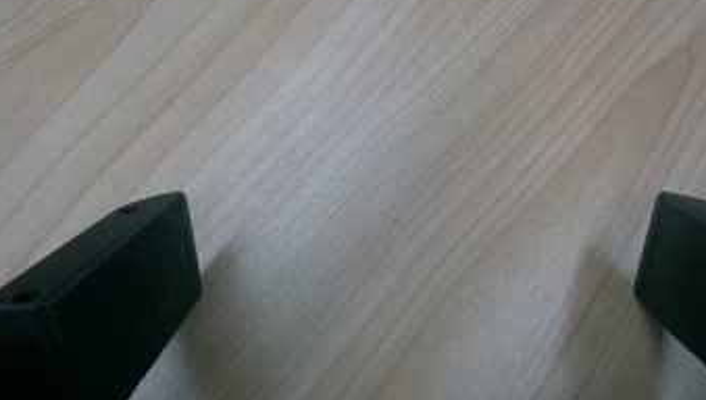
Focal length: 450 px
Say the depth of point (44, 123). 4.6 inches
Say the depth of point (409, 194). 4.1 inches
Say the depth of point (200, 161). 4.3 inches
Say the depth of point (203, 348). 3.6 inches
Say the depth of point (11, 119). 4.6 inches
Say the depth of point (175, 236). 3.1 inches
